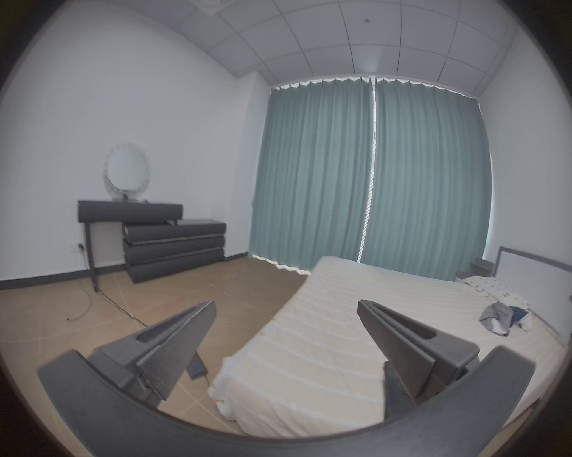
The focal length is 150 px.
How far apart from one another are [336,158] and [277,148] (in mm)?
905

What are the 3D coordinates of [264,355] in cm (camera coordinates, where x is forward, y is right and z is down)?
(35.6, -6.0, 35.5)

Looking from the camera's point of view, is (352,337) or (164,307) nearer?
(352,337)

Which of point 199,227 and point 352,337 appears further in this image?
point 199,227

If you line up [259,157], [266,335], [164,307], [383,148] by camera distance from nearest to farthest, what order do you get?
[266,335] < [164,307] < [383,148] < [259,157]

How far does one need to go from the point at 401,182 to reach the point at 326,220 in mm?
1027

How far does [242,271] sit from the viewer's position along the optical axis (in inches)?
75.06

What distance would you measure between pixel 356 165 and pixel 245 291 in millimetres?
1902

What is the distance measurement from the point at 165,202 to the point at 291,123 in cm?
201.9

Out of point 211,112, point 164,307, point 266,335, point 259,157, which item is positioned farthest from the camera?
point 259,157

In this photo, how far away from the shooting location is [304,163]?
6.571 feet

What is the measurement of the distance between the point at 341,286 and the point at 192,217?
1935 mm

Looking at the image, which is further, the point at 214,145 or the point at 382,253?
the point at 214,145

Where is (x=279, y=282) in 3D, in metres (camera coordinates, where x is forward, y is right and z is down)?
(1.787, -0.074, 0.636)

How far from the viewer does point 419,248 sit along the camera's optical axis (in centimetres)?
144.9

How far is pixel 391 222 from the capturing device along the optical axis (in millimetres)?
1587

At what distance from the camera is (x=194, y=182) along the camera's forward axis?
1.799m

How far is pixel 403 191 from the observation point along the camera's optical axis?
1495 mm

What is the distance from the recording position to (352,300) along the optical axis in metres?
0.730

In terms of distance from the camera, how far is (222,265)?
1.943 metres

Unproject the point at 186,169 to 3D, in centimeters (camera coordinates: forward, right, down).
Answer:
(163.7, -122.7, -73.9)

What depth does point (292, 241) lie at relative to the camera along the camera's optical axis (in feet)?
7.133

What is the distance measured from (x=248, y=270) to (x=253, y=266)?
140 millimetres
